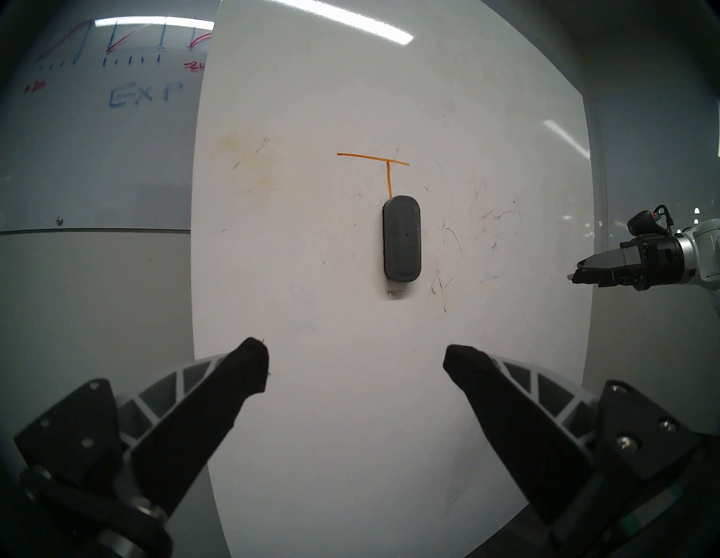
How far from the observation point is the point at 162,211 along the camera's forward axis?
1.564 ft

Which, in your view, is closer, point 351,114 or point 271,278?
point 271,278

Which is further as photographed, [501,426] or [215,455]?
[215,455]

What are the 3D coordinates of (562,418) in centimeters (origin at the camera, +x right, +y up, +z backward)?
(4.9, -3.4, -5.7)

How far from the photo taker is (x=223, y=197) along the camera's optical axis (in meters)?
0.289

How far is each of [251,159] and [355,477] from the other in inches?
18.81

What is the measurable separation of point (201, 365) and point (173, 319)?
542mm

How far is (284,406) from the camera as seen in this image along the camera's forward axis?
338 millimetres

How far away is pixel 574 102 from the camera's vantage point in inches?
30.11

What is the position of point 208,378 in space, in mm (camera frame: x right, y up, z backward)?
(-44, -30, -76)

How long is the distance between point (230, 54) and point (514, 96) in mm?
615

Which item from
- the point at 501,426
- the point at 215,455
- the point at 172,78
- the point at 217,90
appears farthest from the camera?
the point at 172,78

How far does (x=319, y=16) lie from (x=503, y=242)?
1.716ft

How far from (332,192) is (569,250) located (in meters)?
0.764

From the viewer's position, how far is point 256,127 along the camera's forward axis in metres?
0.301

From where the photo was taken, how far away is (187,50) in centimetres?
45.1

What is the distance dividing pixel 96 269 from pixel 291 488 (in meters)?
0.505

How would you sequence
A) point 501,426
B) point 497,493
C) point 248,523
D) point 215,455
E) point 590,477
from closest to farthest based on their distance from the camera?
point 590,477 < point 501,426 < point 215,455 < point 248,523 < point 497,493

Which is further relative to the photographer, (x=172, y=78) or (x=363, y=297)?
(x=172, y=78)

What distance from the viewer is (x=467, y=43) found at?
1.572 ft

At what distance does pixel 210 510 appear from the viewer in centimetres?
53.7

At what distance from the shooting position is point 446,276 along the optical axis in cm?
47.8

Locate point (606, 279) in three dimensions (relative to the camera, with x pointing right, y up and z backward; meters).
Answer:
(0.365, -0.003, -0.350)
